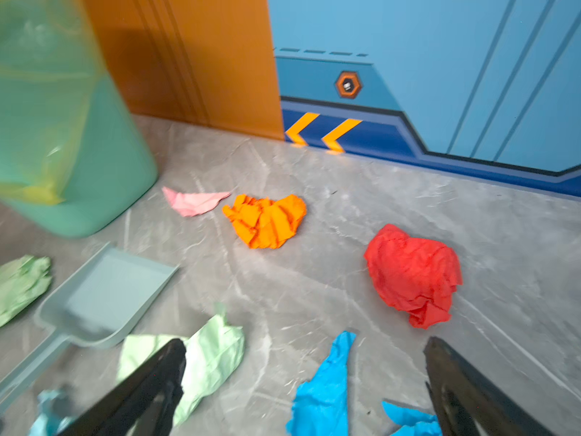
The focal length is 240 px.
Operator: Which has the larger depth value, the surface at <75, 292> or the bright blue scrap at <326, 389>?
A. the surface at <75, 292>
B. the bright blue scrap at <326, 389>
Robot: A. the surface at <75, 292>
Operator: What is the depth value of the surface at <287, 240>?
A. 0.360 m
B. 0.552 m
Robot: A. 0.360 m
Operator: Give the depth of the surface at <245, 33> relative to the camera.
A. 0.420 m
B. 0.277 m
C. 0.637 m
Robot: A. 0.420 m
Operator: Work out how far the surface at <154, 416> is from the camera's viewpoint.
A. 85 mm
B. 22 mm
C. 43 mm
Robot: A. 85 mm
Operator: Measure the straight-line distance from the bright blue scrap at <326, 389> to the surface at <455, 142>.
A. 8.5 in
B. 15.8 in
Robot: B. 15.8 in
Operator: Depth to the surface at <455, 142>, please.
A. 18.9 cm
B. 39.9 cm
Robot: B. 39.9 cm
